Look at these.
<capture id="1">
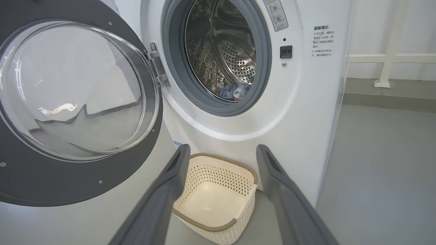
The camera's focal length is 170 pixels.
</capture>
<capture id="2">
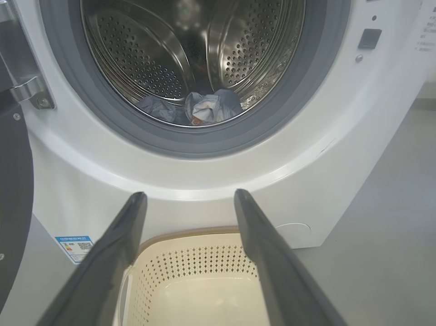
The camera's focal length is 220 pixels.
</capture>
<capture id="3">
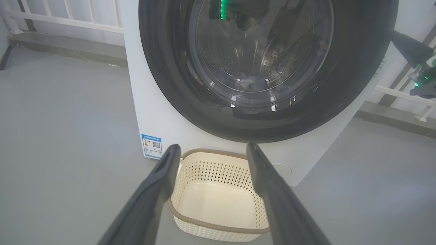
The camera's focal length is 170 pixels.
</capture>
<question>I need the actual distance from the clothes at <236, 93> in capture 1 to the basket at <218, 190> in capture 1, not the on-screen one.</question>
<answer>0.359 m</answer>
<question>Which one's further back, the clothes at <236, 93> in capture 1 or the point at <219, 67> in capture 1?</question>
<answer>The point at <219, 67> in capture 1</answer>
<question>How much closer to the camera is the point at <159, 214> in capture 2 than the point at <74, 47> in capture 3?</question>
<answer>0.623 m</answer>
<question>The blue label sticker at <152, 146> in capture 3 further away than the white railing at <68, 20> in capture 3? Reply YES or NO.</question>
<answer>NO</answer>
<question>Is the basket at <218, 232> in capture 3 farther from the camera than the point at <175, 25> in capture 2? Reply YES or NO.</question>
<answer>NO</answer>
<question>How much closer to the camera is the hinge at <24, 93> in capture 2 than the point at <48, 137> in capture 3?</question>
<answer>0.384 m</answer>
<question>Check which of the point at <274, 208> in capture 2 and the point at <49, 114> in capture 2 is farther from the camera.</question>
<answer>The point at <274, 208> in capture 2</answer>
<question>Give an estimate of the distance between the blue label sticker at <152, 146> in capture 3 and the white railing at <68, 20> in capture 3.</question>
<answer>1.106 m</answer>
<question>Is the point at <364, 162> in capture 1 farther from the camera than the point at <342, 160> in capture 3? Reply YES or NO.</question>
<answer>NO</answer>
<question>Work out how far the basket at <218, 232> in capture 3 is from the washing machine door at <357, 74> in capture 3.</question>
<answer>0.427 m</answer>
